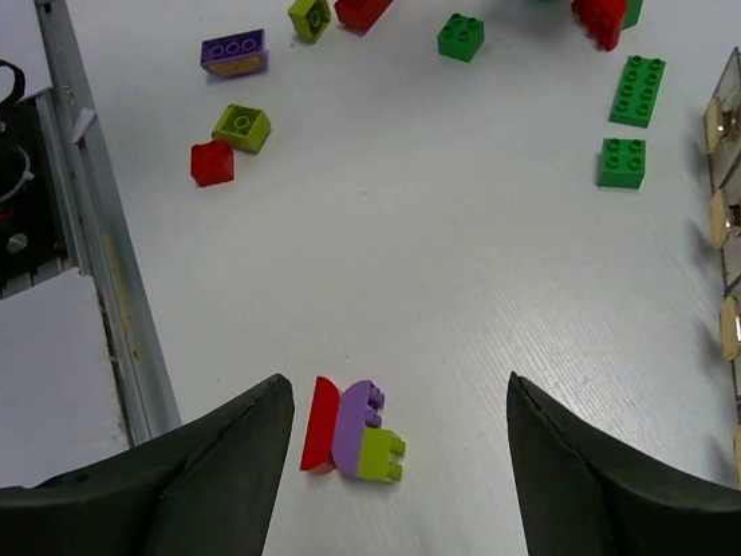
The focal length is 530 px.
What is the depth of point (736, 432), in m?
0.309
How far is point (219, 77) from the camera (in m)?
0.519
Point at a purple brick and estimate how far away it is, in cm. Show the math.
Pixel: (237, 54)
Endpoints: (230, 36), (237, 76)
Apparent size = √((237 - 230)² + (76 - 36)²) = 41 px
Actual size ≈ 4.1 cm
Distance from the camera = focal length × actual size / apparent size = 530 × 4.1 / 41 = 53.0 cm
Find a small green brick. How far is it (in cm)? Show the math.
Pixel: (625, 154)
Endpoints: (621, 186), (623, 139)
Apparent size = √((623 - 621)² + (186 - 139)²) = 47 px
Actual size ≈ 3.6 cm
Distance from the camera = focal length × actual size / apparent size = 530 × 3.6 / 47 = 40.6 cm
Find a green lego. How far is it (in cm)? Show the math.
Pixel: (639, 83)
Endpoints: (619, 85), (657, 96)
Apparent size = √((657 - 619)² + (96 - 85)²) = 40 px
Actual size ≈ 3.1 cm
Distance from the camera = focal length × actual size / apparent size = 530 × 3.1 / 40 = 41.1 cm
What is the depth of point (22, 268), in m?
0.461
